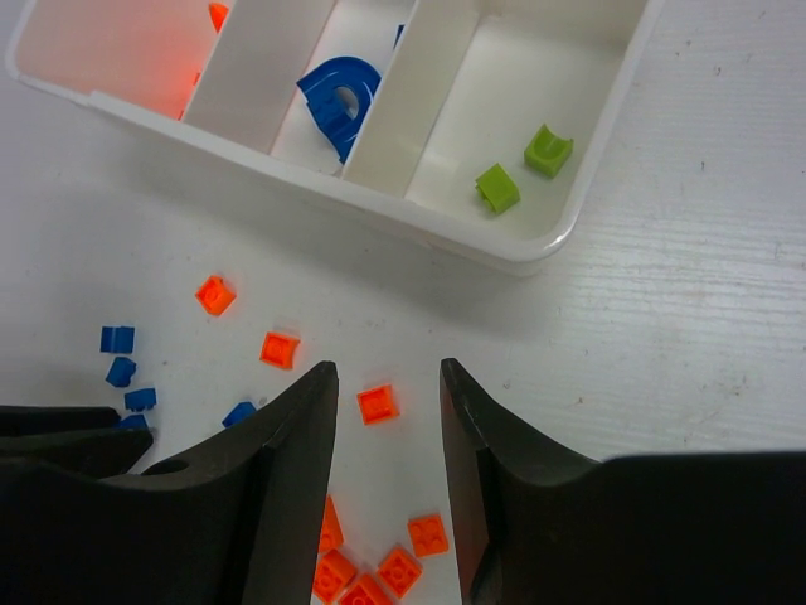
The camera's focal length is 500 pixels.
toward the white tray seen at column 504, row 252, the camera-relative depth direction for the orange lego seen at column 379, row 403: closer
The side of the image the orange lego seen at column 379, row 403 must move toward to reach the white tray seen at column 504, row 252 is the right.
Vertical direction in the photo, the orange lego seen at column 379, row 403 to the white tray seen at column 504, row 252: up.
